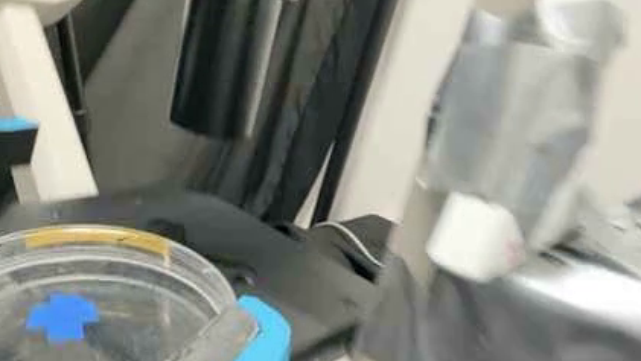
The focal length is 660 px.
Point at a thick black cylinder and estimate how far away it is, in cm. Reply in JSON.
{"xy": [232, 23], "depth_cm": 31.7}
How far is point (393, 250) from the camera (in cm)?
27.6
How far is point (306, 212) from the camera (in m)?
1.285
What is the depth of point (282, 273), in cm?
39.9
